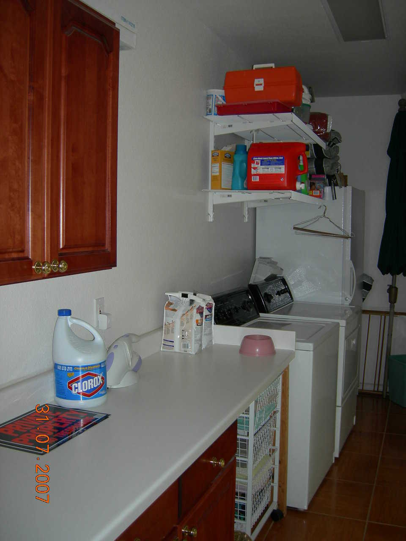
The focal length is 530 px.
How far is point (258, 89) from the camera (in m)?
2.60
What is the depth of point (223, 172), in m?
2.93
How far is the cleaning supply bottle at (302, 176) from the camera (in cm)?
309.6
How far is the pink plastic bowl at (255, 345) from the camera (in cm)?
234.6
